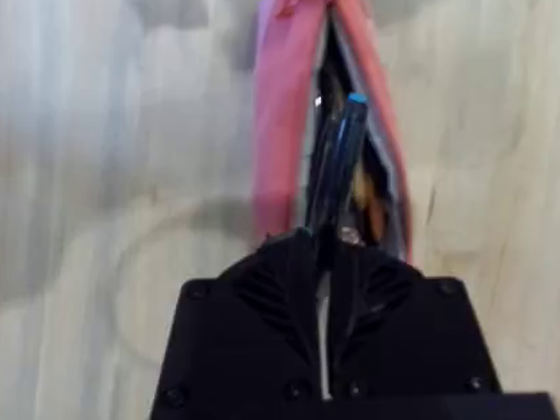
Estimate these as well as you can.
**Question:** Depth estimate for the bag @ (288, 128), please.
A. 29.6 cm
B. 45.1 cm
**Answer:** A

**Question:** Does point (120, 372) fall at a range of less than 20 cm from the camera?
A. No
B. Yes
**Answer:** A

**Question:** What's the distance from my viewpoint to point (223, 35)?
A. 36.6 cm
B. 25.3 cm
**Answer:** A

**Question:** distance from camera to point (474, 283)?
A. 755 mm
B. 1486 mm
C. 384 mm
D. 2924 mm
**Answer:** C

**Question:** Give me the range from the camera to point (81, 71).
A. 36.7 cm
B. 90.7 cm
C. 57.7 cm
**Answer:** A

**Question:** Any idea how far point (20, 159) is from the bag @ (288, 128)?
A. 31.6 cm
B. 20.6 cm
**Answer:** B

